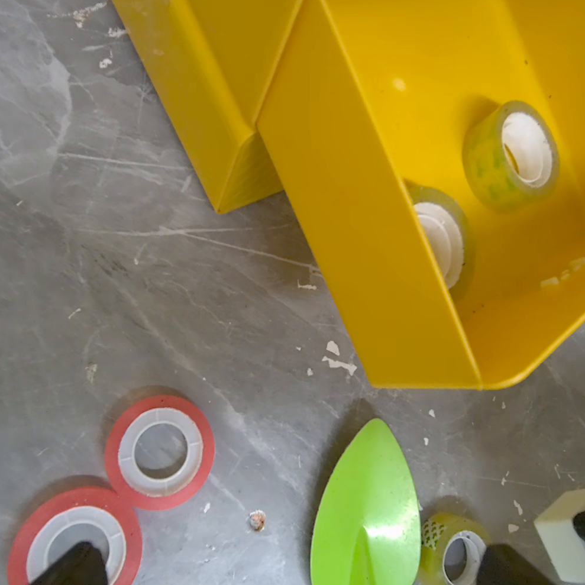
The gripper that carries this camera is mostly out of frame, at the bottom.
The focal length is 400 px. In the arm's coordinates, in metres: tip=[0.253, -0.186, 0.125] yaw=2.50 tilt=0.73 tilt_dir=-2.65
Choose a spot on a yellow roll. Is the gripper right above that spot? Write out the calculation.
Yellow roll: at (446, 528)
Where the gripper would land: (202, 487)
Error right in the picture ≈ 0.142 m
Error up in the picture ≈ -0.026 m
Picture right, in the arm's axes = (cos(yaw), sin(yaw)) = (cos(2.50), sin(2.50)) = (-0.801, 0.598)
Picture up, in the arm's axes = (-sin(yaw), cos(yaw)) = (-0.598, -0.801)
Move = error right × picture right + error up × picture up = 0.142 × (-0.801, 0.598) + (-0.026) × (-0.598, -0.801) = (-0.098, 0.106) m
Target = tip + move = (0.253, -0.186) + (-0.098, 0.106) = (0.155, -0.080) m
Length of the move = √((-0.098)² + 0.106²) = 0.144 m
Lined up (within 0.02 m)? 0.144 ≥ 0.02, so no
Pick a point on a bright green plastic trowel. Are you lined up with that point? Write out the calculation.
Bright green plastic trowel: at (367, 523)
Where the gripper would land: (202, 487)
Error right in the picture ≈ 0.097 m
Error up in the picture ≈ -0.024 m
Picture right, in the arm's axes = (cos(yaw), sin(yaw)) = (cos(2.50), sin(2.50)) = (-0.801, 0.598)
Picture up, in the arm's axes = (-sin(yaw), cos(yaw)) = (-0.598, -0.801)
Move = error right × picture right + error up × picture up = 0.097 × (-0.801, 0.598) + (-0.024) × (-0.598, -0.801) = (-0.063, 0.077) m
Target = tip + move = (0.253, -0.186) + (-0.063, 0.077) = (0.190, -0.109) m
Length of the move = √((-0.063)² + 0.077²) = 0.099 m
Lined up (within 0.02 m)? 0.099 ≥ 0.02, so no
